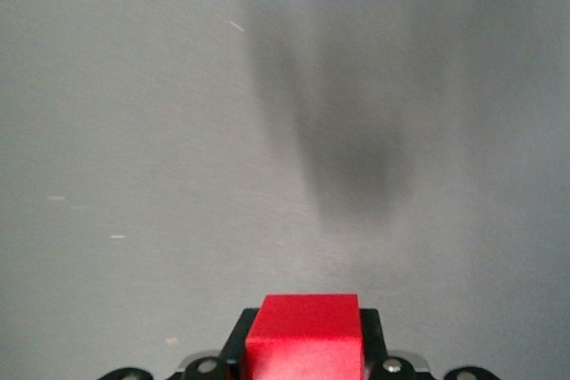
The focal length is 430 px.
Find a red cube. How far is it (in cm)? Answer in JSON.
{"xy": [305, 336], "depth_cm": 12.0}
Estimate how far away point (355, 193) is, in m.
0.214
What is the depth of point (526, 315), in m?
0.231
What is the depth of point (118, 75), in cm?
20.0
